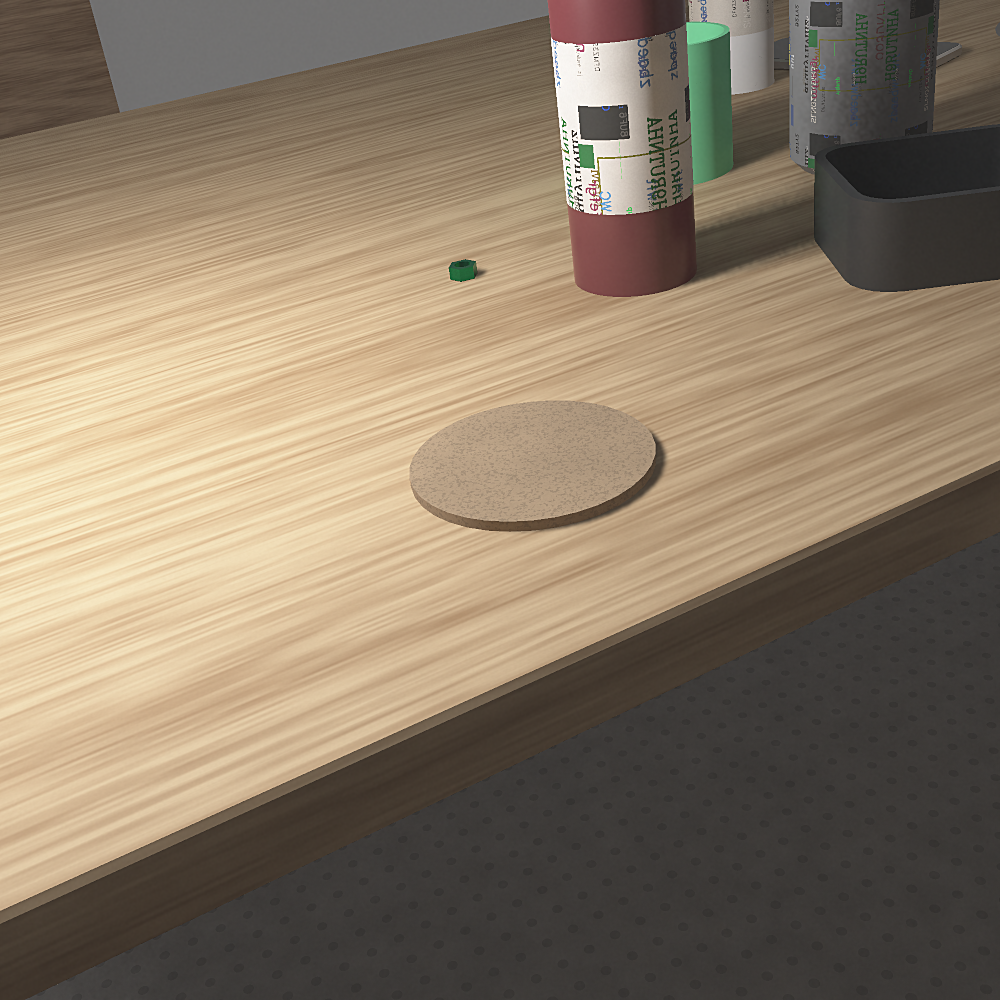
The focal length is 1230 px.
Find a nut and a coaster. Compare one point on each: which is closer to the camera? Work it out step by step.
Nut: pixel (463, 270), depth ≈ 62.4 cm
Coaster: pixel (532, 465), depth ≈ 44.4 cm
Compare the depths: 44.4 < 62.4
Answer: coaster
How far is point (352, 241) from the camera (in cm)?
70.6
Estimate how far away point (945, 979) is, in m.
1.328
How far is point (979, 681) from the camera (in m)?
1.727
